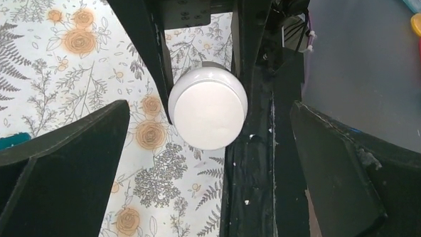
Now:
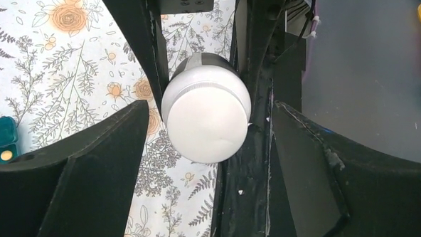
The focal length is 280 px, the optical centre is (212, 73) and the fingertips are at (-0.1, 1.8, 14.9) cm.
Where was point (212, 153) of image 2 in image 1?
[213, 140]
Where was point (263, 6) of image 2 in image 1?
[252, 12]
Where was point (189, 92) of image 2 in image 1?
[191, 88]
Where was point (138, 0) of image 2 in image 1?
[145, 13]
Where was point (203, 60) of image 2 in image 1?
[203, 64]
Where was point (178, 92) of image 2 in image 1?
[182, 90]
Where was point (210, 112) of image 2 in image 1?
[210, 104]
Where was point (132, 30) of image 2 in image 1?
[141, 40]
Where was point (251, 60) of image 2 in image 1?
[245, 62]
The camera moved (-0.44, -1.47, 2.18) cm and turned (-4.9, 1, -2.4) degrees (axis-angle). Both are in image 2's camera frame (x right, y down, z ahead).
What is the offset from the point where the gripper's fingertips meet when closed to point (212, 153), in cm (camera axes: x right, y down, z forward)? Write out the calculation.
In image 1: (213, 140)
Lens distortion: small
Without the rotation = (213, 140) rotated by (4.9, -1, 2.4) degrees = (206, 115)
Shift in y = 115 - 153 = -38 px
Pixels from centre = 115 - 73 = 42 px
Depth = (focal length * move down - pixels from centre * move ahead) / shift = (280 * (-1.47) - 42 * 2.18) / (-38) = (-411.6 - 91.56) / (-38) = -503.16 / (-38) = 13.2 cm
Right of the camera = (x - centre x) * depth / focal length = (212 - 212) * 13.2 / 280 = 0.0 cm
Down from the camera = (y - centre y) * depth / focal length = (153 - 73) * 13.2 / 280 = 3.8 cm
From the fingertips = (right, down, depth) - fingertips = (0.0, 3.8, 13.2) - (-0.1, 1.8, 14.9) = (0.1, 2.0, -1.7) cm
If I closed now, would that point be between the fingertips? maybe
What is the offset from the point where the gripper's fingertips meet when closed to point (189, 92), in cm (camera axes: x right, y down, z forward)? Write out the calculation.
In image 1: (191, 88)
Lens distortion: small
Without the rotation = (191, 88) rotated by (4.9, -1, 2.4) degrees = (186, 63)
Shift in y = 63 - 92 = -29 px
Pixels from centre = 63 - 73 = -10 px
Depth = (focal length * move down - pixels from centre * move ahead) / shift = (280 * (-1.47) - (-10) * 2.18) / (-29) = (-411.6 - (-21.8)) / (-29) = -389.8 / (-29) = 13.4 cm
Right of the camera = (x - centre x) * depth / focal length = (189 - 212) * 13.4 / 280 = -1.1 cm
Down from the camera = (y - centre y) * depth / focal length = (92 - 73) * 13.4 / 280 = 0.9 cm
From the fingertips = (right, down, depth) - fingertips = (-1.1, 0.9, 13.4) - (-0.1, 1.8, 14.9) = (-1.0, -0.9, -1.5) cm
If I closed now, would that point be between the fingertips? maybe
